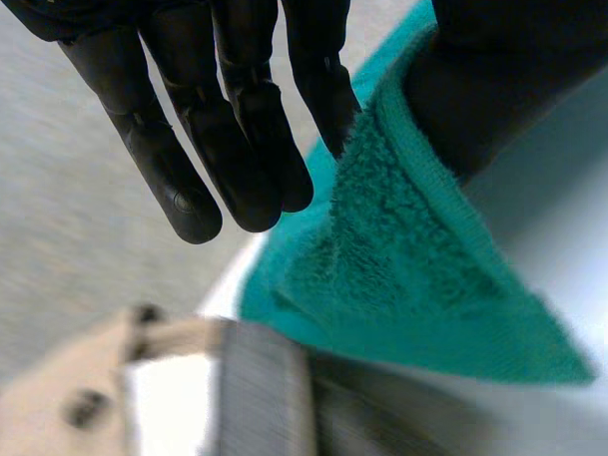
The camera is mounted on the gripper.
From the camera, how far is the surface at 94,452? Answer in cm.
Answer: Close to 18.0 centimeters.
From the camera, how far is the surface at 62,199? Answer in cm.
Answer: Close to 49.5 centimeters.
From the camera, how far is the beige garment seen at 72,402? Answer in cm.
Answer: Close to 20.9 centimeters.
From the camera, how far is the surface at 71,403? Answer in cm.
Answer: Close to 20.9 centimeters.
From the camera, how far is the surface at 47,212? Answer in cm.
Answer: Close to 49.1 centimeters.
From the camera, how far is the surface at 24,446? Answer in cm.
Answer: Close to 19.9 centimeters.
